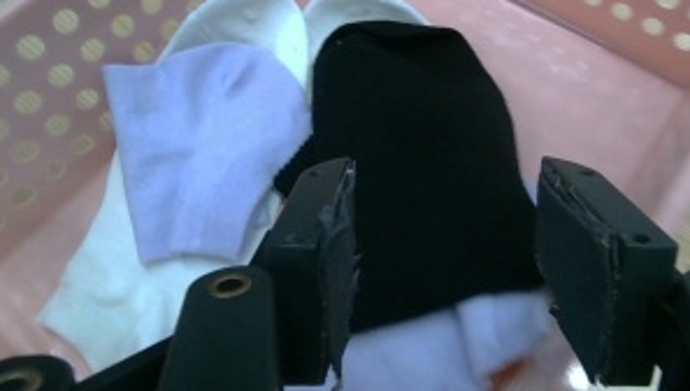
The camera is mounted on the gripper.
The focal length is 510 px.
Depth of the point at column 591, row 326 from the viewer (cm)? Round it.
8 centimetres or so.

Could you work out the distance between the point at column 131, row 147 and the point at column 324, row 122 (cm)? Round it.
Roughly 8 centimetres in a straight line.

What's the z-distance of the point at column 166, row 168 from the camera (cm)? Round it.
It's roughly 22 centimetres from the lens.

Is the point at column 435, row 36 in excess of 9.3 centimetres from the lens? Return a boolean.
true

